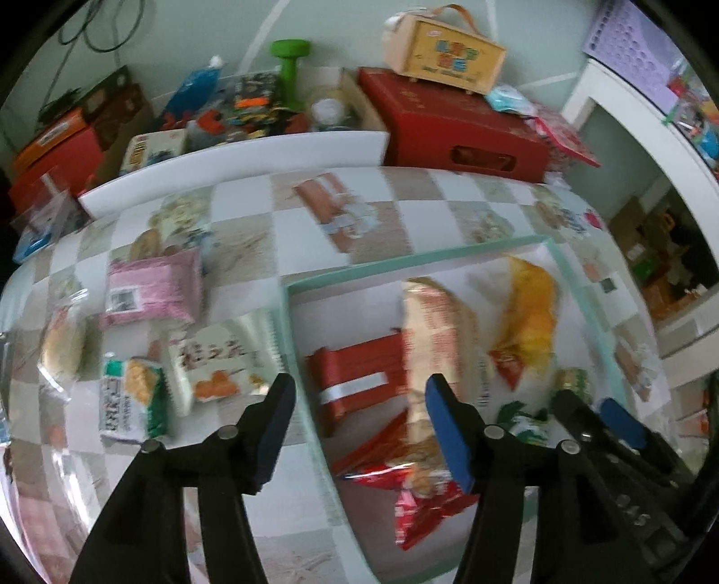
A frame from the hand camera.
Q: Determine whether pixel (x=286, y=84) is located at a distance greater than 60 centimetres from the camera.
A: Nope.
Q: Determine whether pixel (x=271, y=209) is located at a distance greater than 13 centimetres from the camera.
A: Yep.
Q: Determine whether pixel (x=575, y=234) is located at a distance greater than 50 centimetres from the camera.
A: Nope.
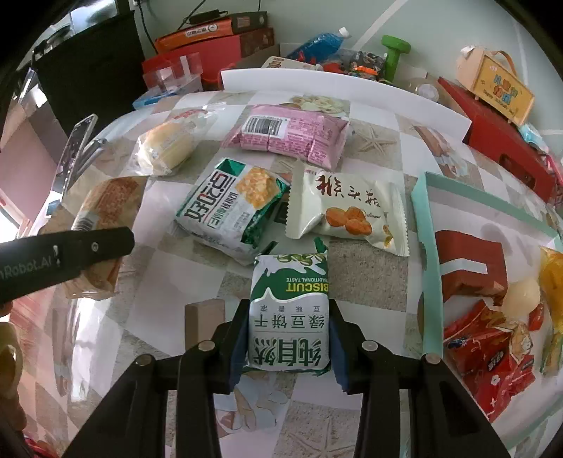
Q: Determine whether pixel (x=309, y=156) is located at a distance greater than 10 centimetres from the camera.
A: Yep.
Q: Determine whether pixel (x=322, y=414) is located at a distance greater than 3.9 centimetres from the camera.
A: Yep.
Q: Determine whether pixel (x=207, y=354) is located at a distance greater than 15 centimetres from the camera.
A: Nope.
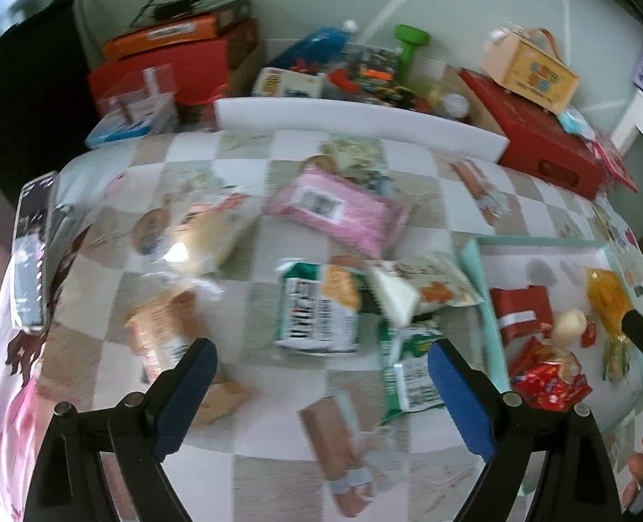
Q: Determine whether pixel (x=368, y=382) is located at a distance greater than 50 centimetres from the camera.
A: Nope.
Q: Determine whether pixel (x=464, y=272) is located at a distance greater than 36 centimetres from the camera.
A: Nope.
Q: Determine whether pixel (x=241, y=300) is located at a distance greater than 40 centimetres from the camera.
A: Nope.
